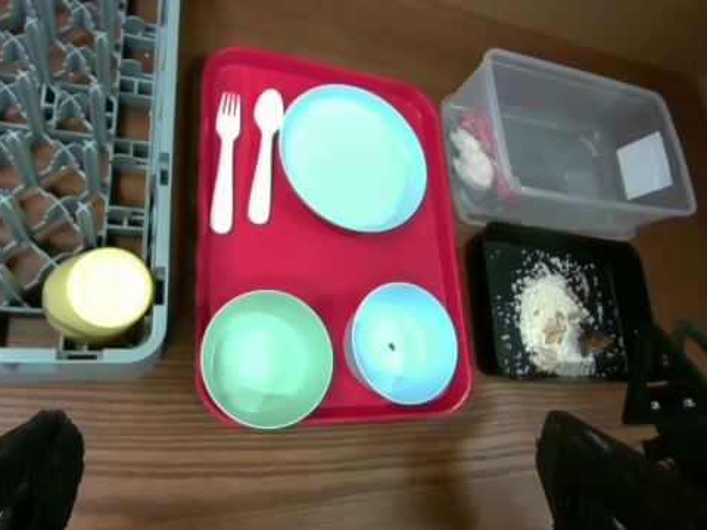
Query: Could you work out how far sideways the hand must move to line up with the yellow cup at pixel 99,292? Roughly is fine.
Result: left by 145 millimeters
Query: How far must you still advance to be level with the yellow cup at pixel 99,292? Roughly is fine.
Result: about 215 millimeters
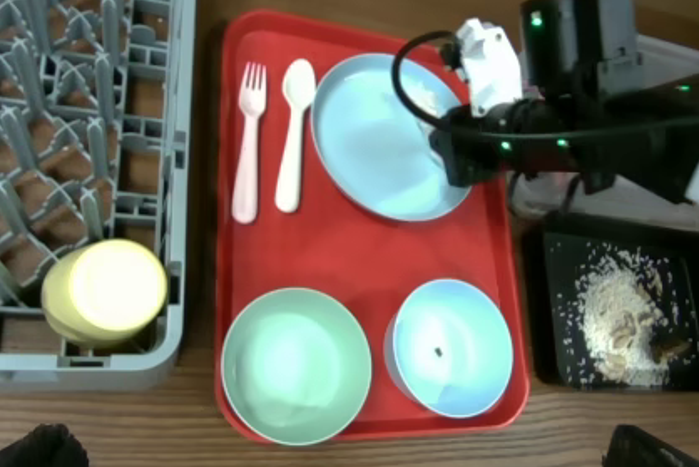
Query: Could you work out how far sideways the hand must move to line up with the yellow cup at pixel 107,290? Roughly is fine.
Result: left by 144 millimeters
Query: How far must you still advance to be level with the yellow cup at pixel 107,290? Roughly is fine.
Result: about 215 millimeters
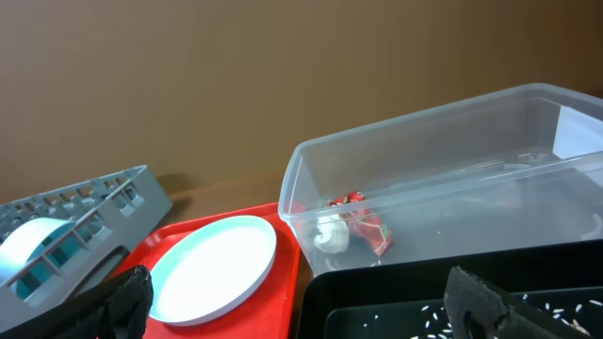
Query: Could you work out how far sideways the hand must move to line up with the wrapper at pixel 363,226? Roughly is fine.
Result: right by 58 millimeters
Query: How far must you still advance to be level with the plate at pixel 212,268? Roughly is fine.
Result: about 247 millimeters
